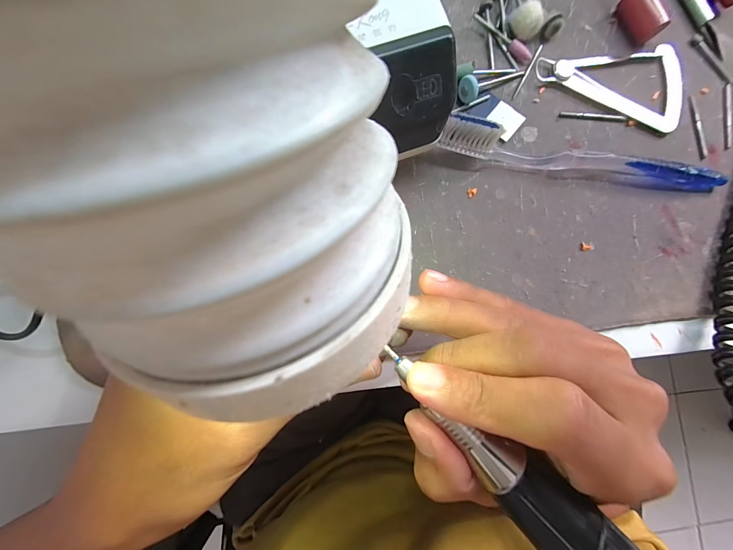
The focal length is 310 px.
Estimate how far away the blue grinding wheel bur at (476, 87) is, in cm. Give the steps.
Edges: (460, 102), (523, 71)
True span across the line of sight ≈ 4.3 cm
Span in pixels = √((523 - 460)² + (102 - 71)²) = 70 px
Distance = focal length × true span / span in pixels = 310 × 4.3 / 70 = 19.0 cm
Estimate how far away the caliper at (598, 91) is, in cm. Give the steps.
Edges: (537, 80), (680, 65)
True span across the line of sight ≈ 9.2 cm
Span in pixels = √((680 - 537)² + (80 - 65)²) = 144 px
Distance = focal length × true span / span in pixels = 310 × 9.2 / 144 = 19.8 cm
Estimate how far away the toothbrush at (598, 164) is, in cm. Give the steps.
Edges: (442, 130), (711, 191)
True span across the line of sight ≈ 16.2 cm
Span in pixels = √((711 - 442)² + (191 - 130)²) = 276 px
Distance = focal length × true span / span in pixels = 310 × 16.2 / 276 = 18.2 cm
